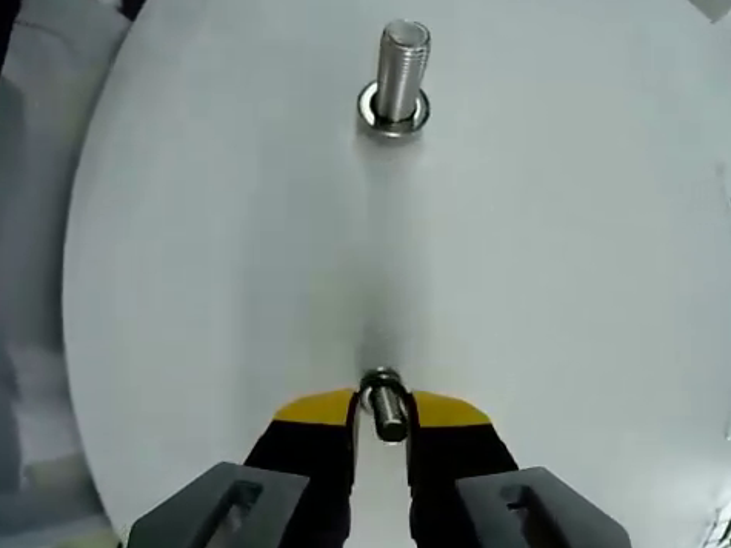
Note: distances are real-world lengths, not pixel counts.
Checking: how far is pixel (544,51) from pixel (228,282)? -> As the crow flies, pixel (544,51) to pixel (228,282) is 25.6 cm.
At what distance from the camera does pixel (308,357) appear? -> The camera is separated from pixel (308,357) by 14.8 cm.
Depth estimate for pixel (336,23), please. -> From where the picture was taken, pixel (336,23) is about 16.7 cm away.
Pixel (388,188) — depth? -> Pixel (388,188) sits 15.6 cm from the camera.
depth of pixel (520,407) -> From the lens, pixel (520,407) is about 14.6 cm away.
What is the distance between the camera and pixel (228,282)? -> Pixel (228,282) lies at roughly 15.1 cm from the camera.
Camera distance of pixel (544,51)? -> Pixel (544,51) is at a depth of 16.8 cm.
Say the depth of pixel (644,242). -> Along the camera's viewing axis, pixel (644,242) is 15.6 cm out.
